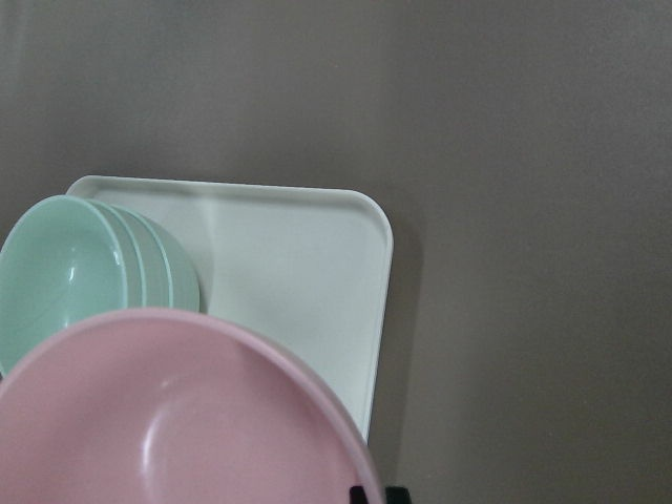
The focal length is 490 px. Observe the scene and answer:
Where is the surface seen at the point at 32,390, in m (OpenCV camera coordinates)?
(-0.114, 0.052, 0.181)

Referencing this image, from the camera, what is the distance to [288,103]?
0.35 m

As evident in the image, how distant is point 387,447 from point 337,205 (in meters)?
0.15

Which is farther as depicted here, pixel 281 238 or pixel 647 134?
pixel 281 238

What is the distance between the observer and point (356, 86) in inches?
12.87

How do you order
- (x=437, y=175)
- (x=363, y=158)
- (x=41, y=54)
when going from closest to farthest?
(x=437, y=175) < (x=363, y=158) < (x=41, y=54)

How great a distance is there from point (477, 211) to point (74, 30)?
41.9 cm

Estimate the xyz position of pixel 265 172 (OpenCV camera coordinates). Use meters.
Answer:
(-0.052, -0.056, 0.352)

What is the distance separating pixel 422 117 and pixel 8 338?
311 millimetres

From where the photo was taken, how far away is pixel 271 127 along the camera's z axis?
353 millimetres

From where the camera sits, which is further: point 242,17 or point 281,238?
point 242,17

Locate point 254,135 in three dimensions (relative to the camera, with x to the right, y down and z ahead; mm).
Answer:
(-61, -85, 359)

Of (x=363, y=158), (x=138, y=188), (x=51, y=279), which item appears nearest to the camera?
(x=363, y=158)

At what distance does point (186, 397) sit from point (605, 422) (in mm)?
207

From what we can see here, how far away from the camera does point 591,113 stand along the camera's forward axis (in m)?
0.26

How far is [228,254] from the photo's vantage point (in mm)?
357

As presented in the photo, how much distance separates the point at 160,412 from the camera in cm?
19.7

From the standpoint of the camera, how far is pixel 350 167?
12.73 inches

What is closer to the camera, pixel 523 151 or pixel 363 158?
pixel 523 151

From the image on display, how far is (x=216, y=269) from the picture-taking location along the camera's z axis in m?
0.36

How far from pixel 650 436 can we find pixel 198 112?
36.2 centimetres

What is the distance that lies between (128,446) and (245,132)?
237 mm

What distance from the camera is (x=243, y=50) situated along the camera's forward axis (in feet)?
1.22
